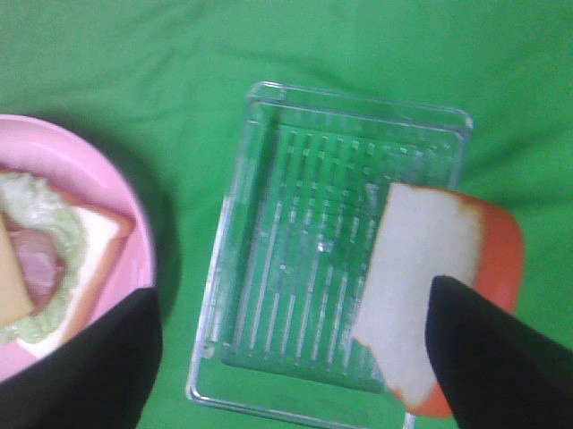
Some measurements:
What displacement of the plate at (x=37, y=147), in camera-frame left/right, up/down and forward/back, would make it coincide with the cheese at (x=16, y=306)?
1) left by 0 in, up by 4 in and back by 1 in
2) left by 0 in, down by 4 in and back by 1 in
2) left by 0 in, down by 4 in and back by 1 in

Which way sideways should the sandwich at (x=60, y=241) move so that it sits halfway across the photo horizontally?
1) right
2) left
1) right

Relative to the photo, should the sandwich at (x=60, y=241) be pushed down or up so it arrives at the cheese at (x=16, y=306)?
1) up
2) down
2) down

